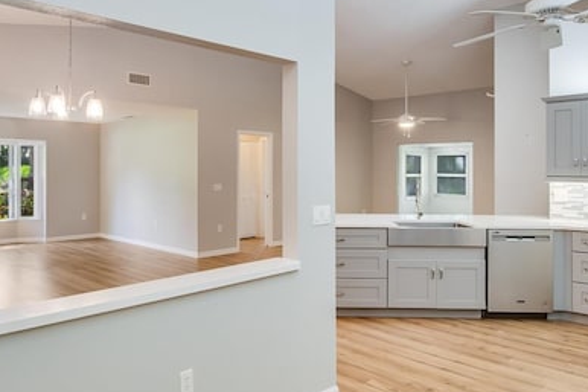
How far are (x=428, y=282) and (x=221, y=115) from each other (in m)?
4.60

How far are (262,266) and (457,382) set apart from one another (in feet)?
5.30

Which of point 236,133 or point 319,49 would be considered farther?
point 236,133

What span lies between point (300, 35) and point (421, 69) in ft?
19.9

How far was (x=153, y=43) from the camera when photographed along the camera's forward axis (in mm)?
6942

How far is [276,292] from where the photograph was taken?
8.92 feet

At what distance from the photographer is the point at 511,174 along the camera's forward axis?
237 inches

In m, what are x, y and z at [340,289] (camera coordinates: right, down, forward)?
(0.41, 0.85, 4.71)

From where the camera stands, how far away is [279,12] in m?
2.67

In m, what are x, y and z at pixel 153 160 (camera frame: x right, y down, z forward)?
(-2.47, -0.61, 8.63)

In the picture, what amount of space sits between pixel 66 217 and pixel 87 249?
1384mm

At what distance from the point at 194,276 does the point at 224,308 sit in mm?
218

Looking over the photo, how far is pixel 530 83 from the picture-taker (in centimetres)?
584

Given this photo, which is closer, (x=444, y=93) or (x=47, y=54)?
(x=47, y=54)

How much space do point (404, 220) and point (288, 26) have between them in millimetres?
2848

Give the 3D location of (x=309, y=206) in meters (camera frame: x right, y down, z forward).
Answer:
(0.08, 0.06, 2.90)

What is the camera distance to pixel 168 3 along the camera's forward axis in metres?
2.13

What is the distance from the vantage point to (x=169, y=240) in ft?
27.3

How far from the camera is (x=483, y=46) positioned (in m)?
7.27

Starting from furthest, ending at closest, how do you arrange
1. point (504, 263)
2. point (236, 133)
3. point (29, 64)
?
point (236, 133) > point (29, 64) > point (504, 263)

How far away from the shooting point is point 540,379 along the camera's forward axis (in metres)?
3.48

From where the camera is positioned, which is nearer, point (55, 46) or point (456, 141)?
point (55, 46)

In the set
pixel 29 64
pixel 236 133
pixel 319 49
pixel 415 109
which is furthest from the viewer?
pixel 415 109
